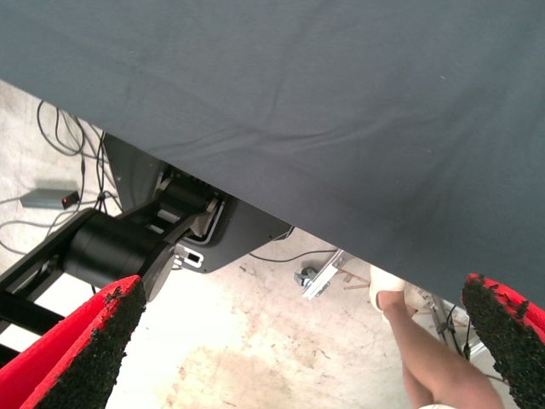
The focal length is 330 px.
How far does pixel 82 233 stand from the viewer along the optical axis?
0.35 meters

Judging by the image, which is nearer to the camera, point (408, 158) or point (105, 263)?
point (408, 158)

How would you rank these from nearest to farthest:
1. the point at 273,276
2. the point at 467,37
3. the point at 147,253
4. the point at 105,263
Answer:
1. the point at 467,37
2. the point at 147,253
3. the point at 105,263
4. the point at 273,276

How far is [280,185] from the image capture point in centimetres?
27.1

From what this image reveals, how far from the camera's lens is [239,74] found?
243 mm

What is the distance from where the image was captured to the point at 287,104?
0.25 meters

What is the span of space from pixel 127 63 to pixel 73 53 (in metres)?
0.04

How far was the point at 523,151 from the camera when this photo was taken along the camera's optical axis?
245mm

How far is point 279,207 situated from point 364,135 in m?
0.09

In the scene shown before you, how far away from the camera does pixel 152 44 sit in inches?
9.55

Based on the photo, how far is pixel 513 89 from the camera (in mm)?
224

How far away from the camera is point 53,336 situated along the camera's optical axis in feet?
0.23

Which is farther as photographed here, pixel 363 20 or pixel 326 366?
pixel 326 366

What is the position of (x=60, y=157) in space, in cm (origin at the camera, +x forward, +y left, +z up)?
(102.7, 69.1, 13.5)

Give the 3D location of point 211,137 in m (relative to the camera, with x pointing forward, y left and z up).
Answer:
(0.268, 0.054, 0.051)

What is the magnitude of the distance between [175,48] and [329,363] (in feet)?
3.85

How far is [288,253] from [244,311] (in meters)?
0.25

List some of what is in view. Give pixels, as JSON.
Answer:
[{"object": "bare concrete floor", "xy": [280, 342]}]
